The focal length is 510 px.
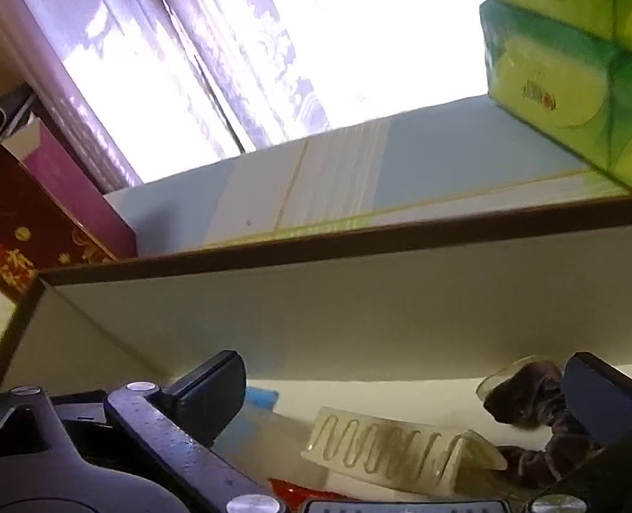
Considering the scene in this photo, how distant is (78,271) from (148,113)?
4.277ft

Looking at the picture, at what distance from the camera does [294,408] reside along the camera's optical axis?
0.282 metres

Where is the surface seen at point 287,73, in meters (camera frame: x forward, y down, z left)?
(1.302, -0.473, 0.085)

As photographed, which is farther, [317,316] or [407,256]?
[317,316]

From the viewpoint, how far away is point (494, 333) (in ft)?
0.679

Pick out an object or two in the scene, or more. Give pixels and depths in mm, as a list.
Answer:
- dark scrunchie (528, 408): 191 mm

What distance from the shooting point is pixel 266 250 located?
198mm

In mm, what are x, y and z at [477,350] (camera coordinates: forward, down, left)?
(222, 43, -71)

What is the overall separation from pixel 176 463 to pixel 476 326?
0.522 feet

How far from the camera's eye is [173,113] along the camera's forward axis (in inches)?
56.08

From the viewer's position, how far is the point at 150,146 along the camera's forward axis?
152.6cm

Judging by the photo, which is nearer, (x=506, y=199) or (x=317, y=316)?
(x=317, y=316)

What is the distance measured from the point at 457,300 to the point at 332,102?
1.249 m

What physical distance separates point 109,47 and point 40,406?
1.443 metres

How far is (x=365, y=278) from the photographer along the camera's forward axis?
7.63 inches

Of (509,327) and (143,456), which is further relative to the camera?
(509,327)

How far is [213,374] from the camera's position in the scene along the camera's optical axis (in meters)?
0.121

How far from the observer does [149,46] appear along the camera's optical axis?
1.256 meters
